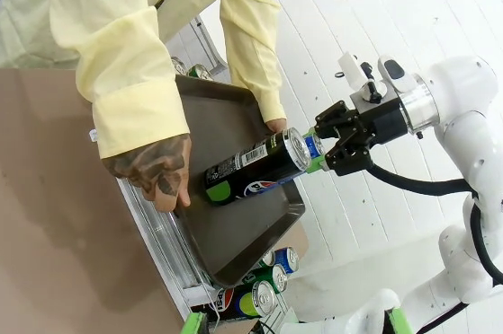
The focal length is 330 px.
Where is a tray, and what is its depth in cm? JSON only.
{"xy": [231, 235], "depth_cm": 49.0}
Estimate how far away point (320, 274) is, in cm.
213.0
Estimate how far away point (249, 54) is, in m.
0.618
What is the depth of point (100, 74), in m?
0.281
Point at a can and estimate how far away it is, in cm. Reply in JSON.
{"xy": [255, 170], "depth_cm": 42.2}
